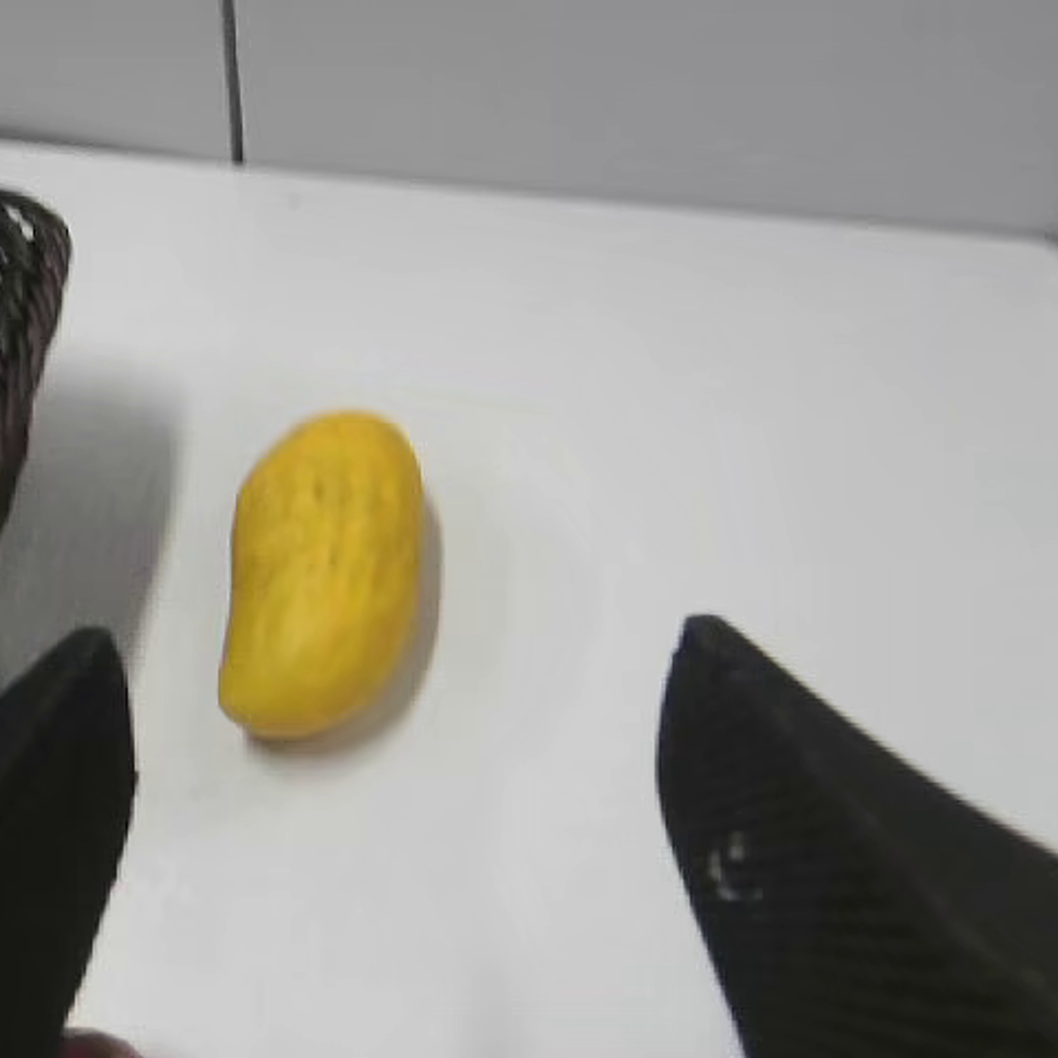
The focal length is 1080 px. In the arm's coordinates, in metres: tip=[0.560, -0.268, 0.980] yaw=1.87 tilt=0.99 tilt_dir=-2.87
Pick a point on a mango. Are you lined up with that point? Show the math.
Mango: at (327, 571)
Going straight down, the gripper lands at: (363, 988)
Error right in the image ≈ -0.012 m
Error up in the image ≈ 0.105 m
Image right, in the arm's axes = (cos(yaw), sin(yaw)) = (cos(1.87), sin(1.87)) = (-0.295, 0.956)
Image up, in the arm's axes = (-sin(yaw), cos(yaw)) = (-0.956, -0.295)
Move = error right · image right + error up · image up = -0.012 · (-0.295, 0.956) + 0.105 · (-0.956, -0.295) = (-0.097, -0.042) m
New position = tip + move = (0.560, -0.268) + (-0.097, -0.042) = (0.463, -0.310) m
Distance to move = √((-0.097)² + (-0.042)²) = 0.106 m
Lined up (within 0.02 m)? 0.106 ≥ 0.02, so no
